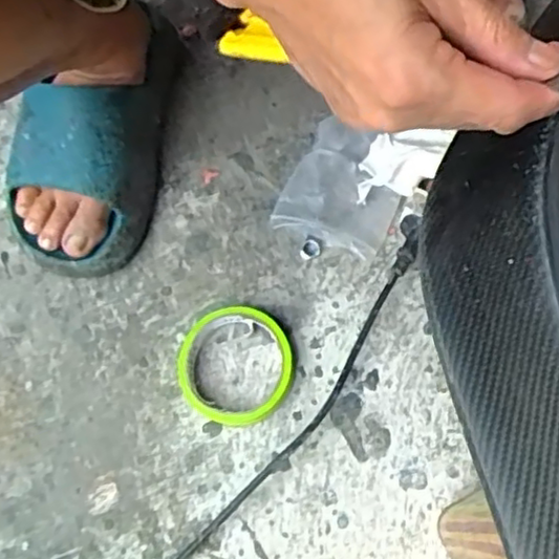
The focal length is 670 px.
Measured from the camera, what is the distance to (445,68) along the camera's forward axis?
0.229 meters

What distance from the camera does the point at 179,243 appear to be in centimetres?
59.7

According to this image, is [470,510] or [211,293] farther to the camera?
[211,293]

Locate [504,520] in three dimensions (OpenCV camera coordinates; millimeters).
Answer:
(87, 93, 244)

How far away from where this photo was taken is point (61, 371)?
56.9 cm

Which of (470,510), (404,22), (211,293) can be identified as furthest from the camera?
(211,293)

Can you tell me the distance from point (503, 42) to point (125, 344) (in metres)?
0.411

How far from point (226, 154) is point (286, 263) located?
0.398ft

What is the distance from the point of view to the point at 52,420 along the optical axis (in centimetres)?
55.8

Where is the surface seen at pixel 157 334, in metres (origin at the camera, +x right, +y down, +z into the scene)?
(-0.096, 0.046, 0.569)

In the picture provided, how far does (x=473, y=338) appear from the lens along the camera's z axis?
0.274 meters

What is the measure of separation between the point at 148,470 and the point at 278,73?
14.56 inches

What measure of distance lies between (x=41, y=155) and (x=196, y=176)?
4.91 inches

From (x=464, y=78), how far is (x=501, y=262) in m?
0.091

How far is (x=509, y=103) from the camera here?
0.236 meters

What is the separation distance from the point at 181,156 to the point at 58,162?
0.361ft

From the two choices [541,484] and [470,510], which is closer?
[541,484]

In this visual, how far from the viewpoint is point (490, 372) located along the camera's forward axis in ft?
0.878

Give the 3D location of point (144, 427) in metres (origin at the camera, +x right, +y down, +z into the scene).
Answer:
(-0.103, 0.117, 0.544)

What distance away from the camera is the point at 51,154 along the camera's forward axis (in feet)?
1.856

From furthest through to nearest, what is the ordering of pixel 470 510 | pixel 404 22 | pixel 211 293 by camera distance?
pixel 211 293 → pixel 470 510 → pixel 404 22

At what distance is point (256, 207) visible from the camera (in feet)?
1.968
